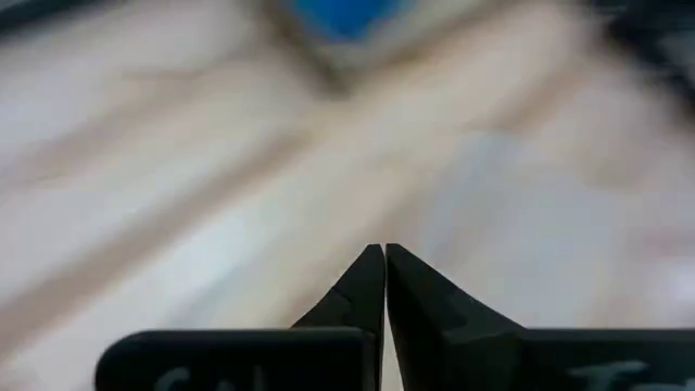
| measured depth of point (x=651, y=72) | 20.5 inches |
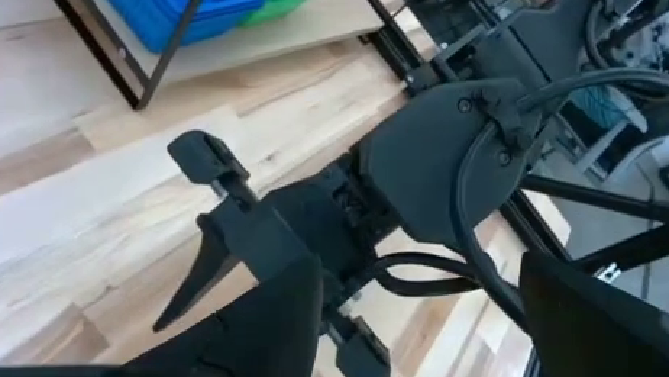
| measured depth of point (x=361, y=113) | 25.9 inches |
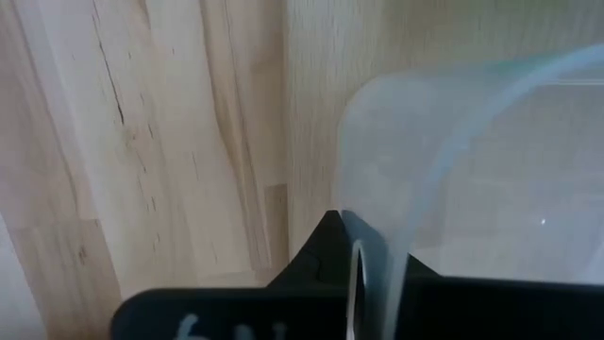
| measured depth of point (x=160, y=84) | 6.0 inches |
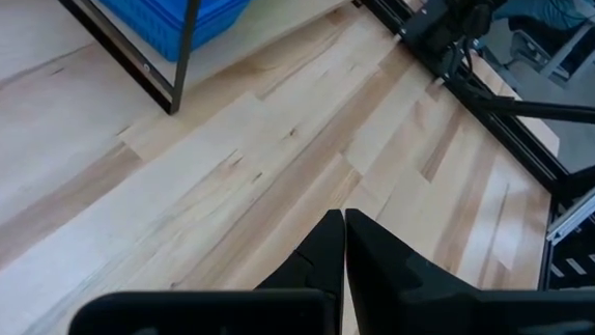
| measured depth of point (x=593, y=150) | 102.1 inches |
